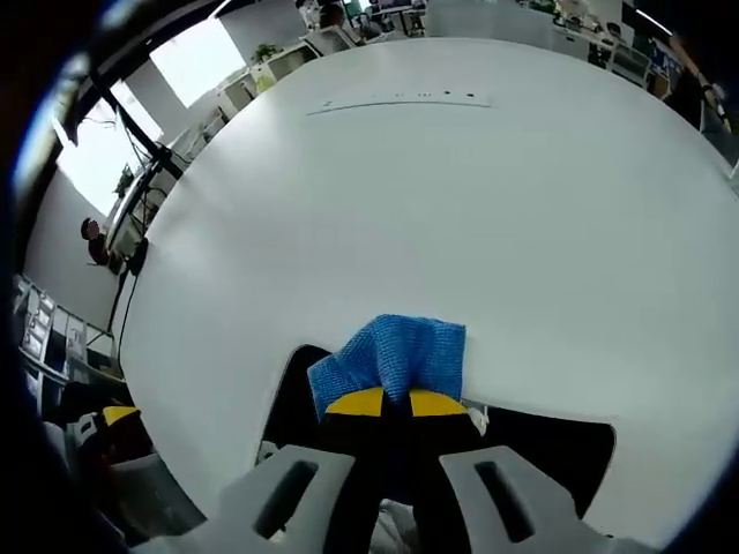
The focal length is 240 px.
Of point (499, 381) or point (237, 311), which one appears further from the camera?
point (237, 311)

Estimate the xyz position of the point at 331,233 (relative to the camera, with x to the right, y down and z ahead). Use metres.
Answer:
(-0.043, -0.040, 0.200)

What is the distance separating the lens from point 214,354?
0.596 feet

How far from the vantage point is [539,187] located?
170 millimetres

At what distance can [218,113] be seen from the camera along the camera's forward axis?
2.987 meters

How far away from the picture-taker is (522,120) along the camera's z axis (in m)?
0.213

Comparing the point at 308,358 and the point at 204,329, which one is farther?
the point at 204,329

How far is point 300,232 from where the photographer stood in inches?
8.29

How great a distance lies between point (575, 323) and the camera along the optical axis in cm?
12.2

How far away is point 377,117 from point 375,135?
0.052 m

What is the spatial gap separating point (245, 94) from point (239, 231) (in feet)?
16.470

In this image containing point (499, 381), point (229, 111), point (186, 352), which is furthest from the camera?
point (229, 111)

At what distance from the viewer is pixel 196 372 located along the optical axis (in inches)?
7.07

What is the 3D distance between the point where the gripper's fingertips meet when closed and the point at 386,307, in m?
0.051

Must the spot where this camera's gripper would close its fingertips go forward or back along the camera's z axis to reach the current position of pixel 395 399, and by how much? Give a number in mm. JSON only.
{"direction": "back", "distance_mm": 28}

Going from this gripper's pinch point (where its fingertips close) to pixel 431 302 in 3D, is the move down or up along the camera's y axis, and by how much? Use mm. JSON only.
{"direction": "up", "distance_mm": 41}

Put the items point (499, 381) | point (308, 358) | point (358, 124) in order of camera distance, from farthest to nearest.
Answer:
point (358, 124) → point (308, 358) → point (499, 381)

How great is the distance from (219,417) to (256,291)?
0.409 feet

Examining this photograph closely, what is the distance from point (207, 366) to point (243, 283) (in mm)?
92

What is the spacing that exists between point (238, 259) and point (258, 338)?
0.317 ft

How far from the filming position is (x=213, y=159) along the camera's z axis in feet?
1.323

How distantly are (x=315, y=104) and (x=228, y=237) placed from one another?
304mm

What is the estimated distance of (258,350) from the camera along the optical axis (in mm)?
172

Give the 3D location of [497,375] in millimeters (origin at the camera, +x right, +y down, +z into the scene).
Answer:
(67, 56, 125)

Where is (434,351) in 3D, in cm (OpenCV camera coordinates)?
(2.5, 3.5, 11.3)

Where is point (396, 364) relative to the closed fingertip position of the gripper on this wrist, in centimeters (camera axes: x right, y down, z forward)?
(-0.5, -1.7, -2.2)

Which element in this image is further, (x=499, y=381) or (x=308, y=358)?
(x=308, y=358)
